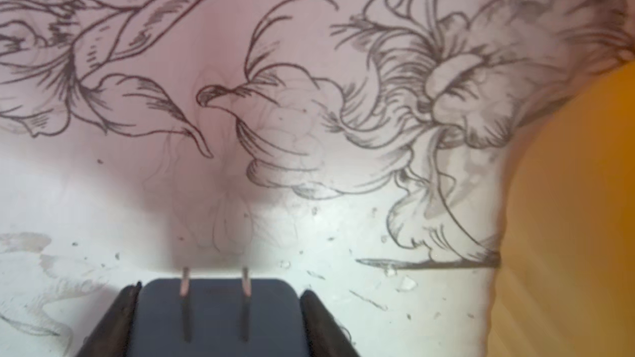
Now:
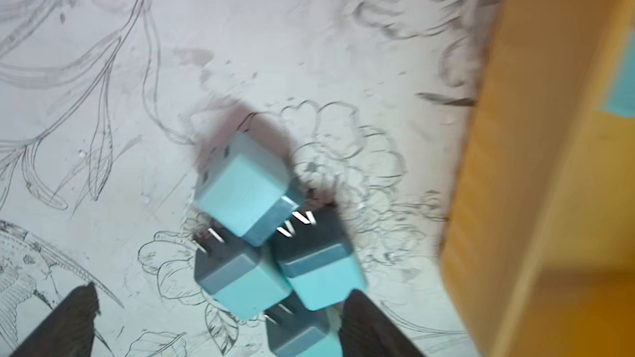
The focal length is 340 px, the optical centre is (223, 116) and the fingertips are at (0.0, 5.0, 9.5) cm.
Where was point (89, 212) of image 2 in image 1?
out of view
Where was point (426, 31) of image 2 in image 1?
[359, 187]
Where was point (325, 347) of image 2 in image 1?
out of view
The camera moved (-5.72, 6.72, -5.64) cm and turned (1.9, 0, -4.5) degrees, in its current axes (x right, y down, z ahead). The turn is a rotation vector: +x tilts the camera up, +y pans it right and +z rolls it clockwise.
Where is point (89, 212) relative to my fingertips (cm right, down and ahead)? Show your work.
In image 1: out of view, so can't triangulate
Depth ≈ 21.0 cm
Right of the camera ≈ -8.2 cm
Down from the camera ≈ 5.6 cm
Offset = (right, down, depth) − fingertips = (-8.2, 5.6, 21.0) − (0.0, 5.0, 9.5) = (-8.2, 0.6, 11.5) cm
Between the fingers? no
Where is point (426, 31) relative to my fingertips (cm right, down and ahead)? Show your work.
In image 1: (359, 187)
Lens distortion: small
Without the rotation = (359, 187) rotated by (-1.9, 0, 4.5) degrees = (354, 209)
Disparity in y = 209 − 31 = 178 px
Pixels from centre = 209 − 116 = 93 px
Depth = (focal length × move down − pixels from centre × move ahead) ÷ disparity = (340 × 6.72 − 93 × (-5.64)) ÷ 178 = (2284.8 − (-524.52)) ÷ 178 = 2809.32 ÷ 178 = 15.8 cm
Right of the camera ≈ 9.6 cm
Down from the camera ≈ -3.7 cm
Offset = (right, down, depth) − fingertips = (9.6, -3.7, 15.8) − (0.0, 5.0, 9.5) = (9.6, -8.7, 6.3) cm
Between the fingers? no
